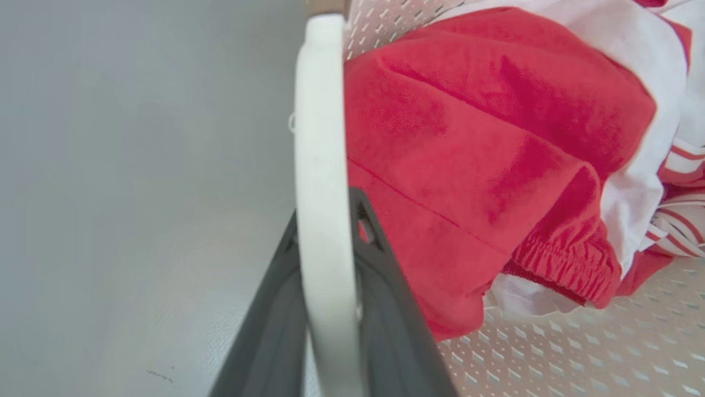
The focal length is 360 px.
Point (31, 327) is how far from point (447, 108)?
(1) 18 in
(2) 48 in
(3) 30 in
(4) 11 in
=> (4)
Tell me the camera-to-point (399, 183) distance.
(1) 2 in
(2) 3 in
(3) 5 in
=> (3)
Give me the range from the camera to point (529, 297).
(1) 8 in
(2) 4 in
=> (1)
